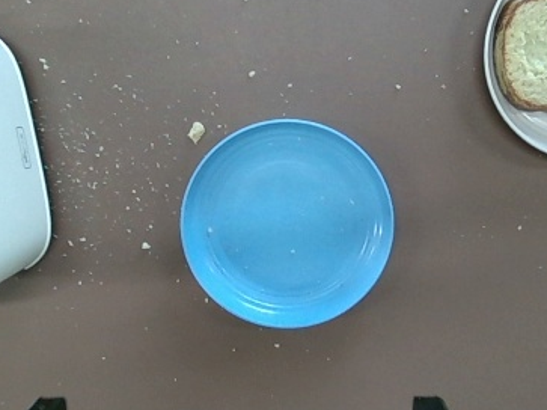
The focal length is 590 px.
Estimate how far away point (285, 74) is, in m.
0.55
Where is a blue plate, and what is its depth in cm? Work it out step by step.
Position in the image: (285, 211)
Edge pixels: (181, 223), (392, 223)
Apparent size = 392 - 181 = 211 px
Physical size ~ 19.6 cm
Distance from the camera = focal length * physical size / apparent size = 590 * 19.6 / 211 = 54.8 cm
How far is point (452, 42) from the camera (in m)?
0.54
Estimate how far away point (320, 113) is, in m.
0.55
